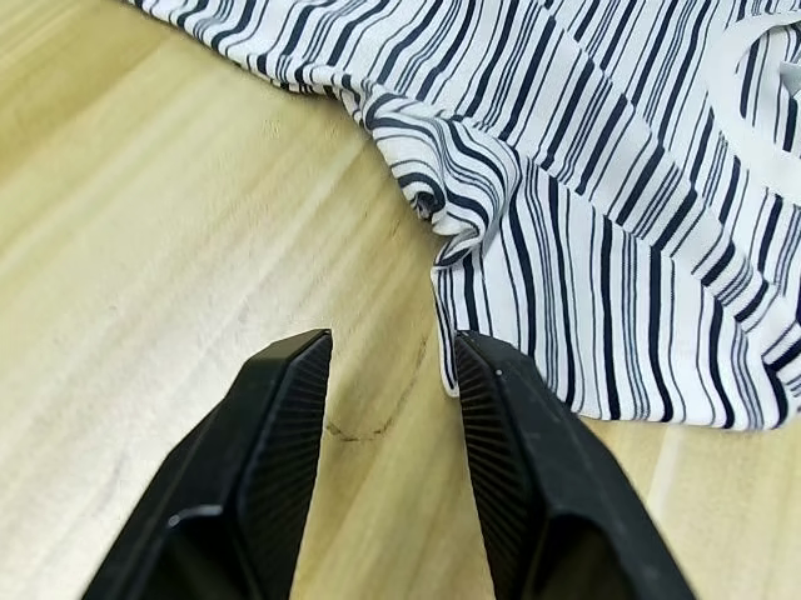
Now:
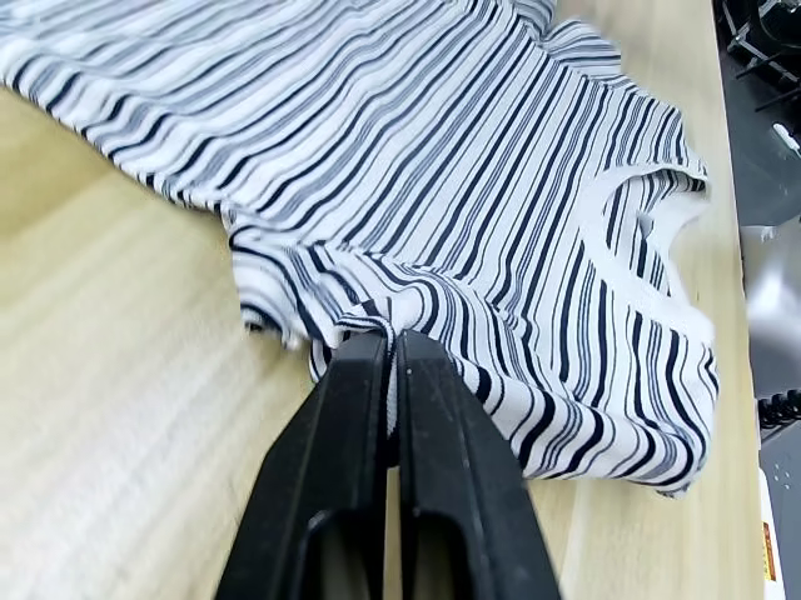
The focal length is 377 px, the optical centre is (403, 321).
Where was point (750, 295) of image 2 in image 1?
out of view
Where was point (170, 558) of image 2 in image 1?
hidden
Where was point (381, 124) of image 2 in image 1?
out of view
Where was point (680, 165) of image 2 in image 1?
out of view
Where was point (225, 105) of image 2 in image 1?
out of view
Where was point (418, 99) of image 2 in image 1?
out of view
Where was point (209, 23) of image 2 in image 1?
out of view
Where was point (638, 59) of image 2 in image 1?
out of view
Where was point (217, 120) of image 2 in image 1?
out of view
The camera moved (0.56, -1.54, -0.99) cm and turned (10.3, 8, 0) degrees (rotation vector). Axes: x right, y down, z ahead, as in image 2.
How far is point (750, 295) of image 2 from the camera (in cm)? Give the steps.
Match in image 1: out of view, so can't triangulate
Depth by eye ≈ 25.9 cm
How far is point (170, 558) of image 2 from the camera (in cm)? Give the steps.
Match in image 1: hidden, so can't triangulate
Depth by eye ≈ 10.3 cm
